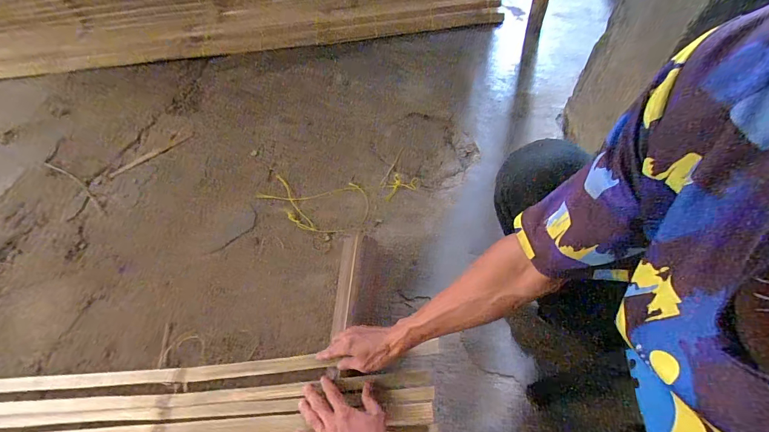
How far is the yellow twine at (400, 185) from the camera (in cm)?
79.2
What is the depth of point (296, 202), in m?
0.780
